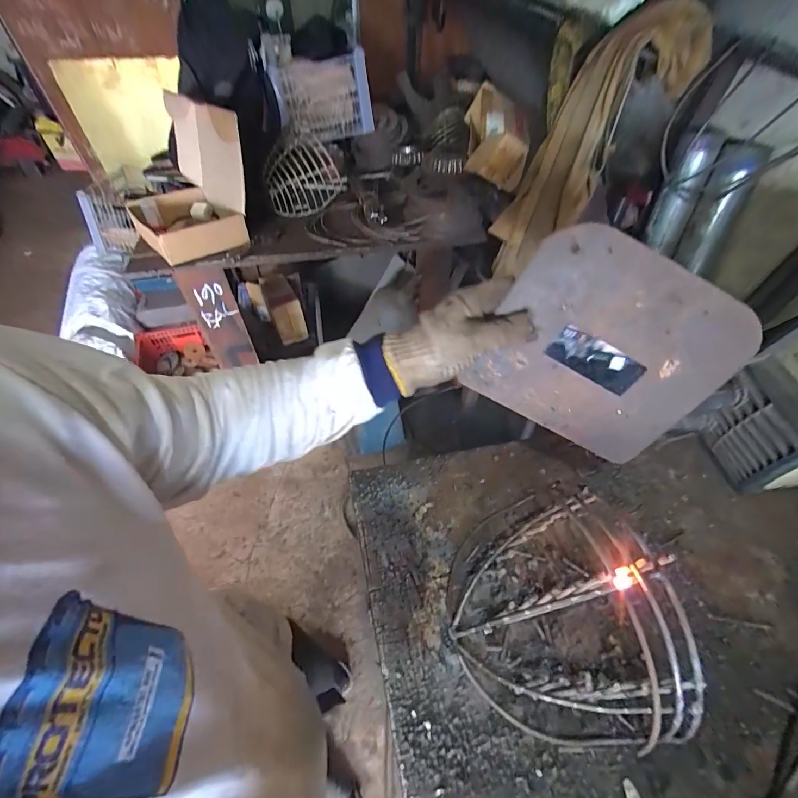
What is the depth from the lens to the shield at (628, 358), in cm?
37.3
